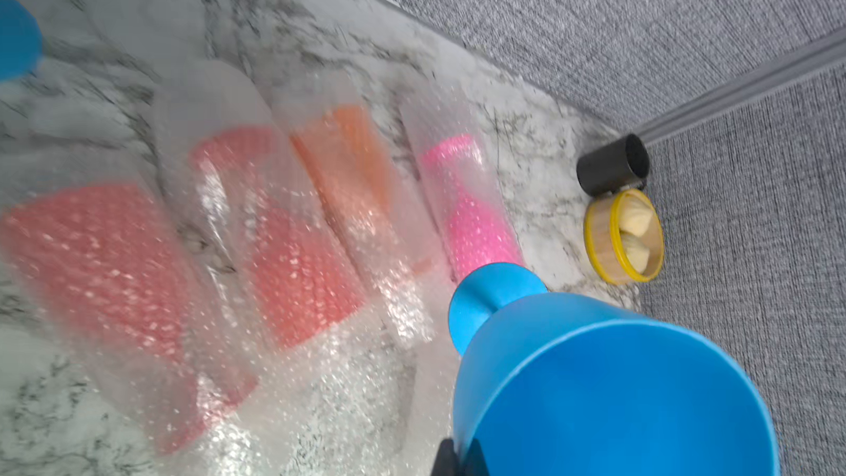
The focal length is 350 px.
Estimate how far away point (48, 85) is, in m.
0.278
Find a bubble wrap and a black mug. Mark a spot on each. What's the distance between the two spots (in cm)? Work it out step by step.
Bubble wrap: pixel (445, 135), depth ≈ 41.0 cm
Black mug: pixel (613, 167), depth ≈ 60.8 cm
Offset across the image ≈ 28.7 cm
Depth offset = 60.8 - 41.0 = 19.8 cm
Distance = sqrt(offset across the image^2 + depth offset^2) = sqrt(28.7^2 + 19.8^2) = 34.9 cm
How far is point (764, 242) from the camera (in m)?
0.625
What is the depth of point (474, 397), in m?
0.091
